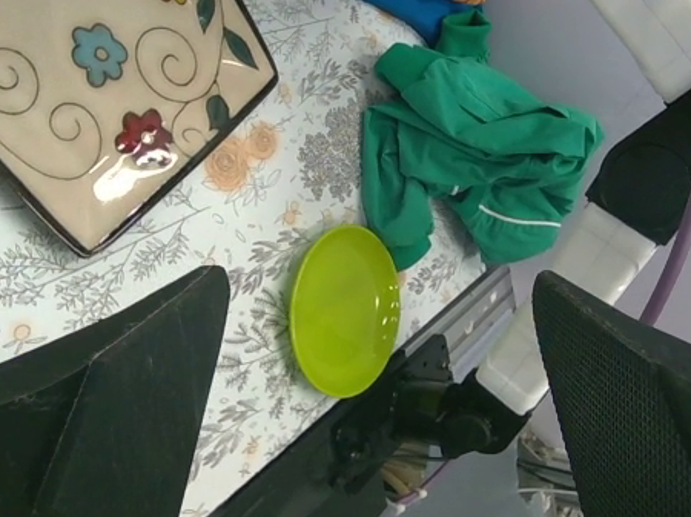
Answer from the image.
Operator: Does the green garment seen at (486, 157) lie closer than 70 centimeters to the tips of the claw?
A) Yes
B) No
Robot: A
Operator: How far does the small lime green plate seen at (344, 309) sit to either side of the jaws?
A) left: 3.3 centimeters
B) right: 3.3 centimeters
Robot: A
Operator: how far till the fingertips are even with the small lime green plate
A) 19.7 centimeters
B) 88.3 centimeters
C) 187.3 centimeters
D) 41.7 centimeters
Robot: A
